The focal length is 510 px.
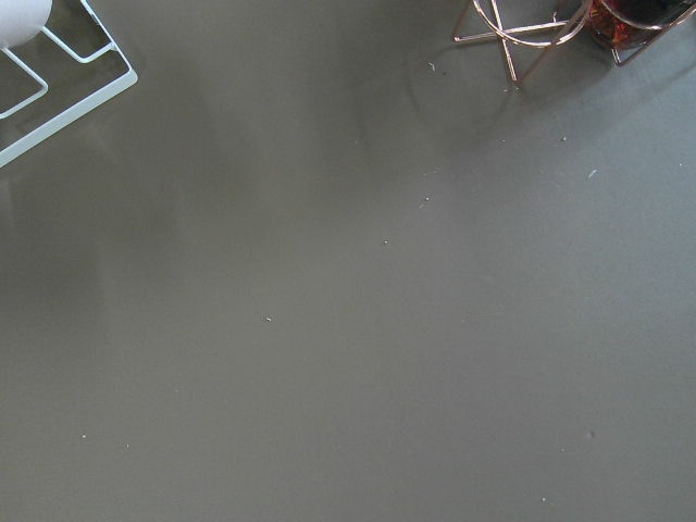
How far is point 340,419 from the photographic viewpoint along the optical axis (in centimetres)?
36.0

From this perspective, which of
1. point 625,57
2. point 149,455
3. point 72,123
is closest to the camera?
point 149,455

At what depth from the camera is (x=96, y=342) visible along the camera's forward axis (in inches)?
13.94

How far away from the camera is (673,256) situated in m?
0.391

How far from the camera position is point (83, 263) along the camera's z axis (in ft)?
1.181

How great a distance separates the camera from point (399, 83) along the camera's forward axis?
39.2 centimetres

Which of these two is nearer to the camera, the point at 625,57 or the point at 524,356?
the point at 524,356

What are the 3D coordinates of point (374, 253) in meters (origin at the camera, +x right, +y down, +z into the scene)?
(0.019, -0.007, 0.376)

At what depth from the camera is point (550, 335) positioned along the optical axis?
1.238 feet

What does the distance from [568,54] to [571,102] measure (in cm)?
4.0

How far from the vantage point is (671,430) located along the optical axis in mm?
375

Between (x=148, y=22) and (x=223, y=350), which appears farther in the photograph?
(x=148, y=22)

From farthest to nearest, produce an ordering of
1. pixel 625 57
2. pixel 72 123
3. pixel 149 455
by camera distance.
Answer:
pixel 625 57 > pixel 72 123 > pixel 149 455

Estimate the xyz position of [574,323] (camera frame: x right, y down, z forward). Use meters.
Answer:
(0.170, 0.045, 0.379)

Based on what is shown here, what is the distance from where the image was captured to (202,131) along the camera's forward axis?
377mm

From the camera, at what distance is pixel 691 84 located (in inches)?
16.16

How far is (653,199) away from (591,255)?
2.73 inches

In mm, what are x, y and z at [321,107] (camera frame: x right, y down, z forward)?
(-21, -120, 386)

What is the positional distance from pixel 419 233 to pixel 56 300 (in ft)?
0.868

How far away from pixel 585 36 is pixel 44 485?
0.525 m

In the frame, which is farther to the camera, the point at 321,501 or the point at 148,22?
the point at 148,22

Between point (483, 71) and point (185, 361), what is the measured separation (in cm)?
31.5

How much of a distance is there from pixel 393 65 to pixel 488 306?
7.84 inches
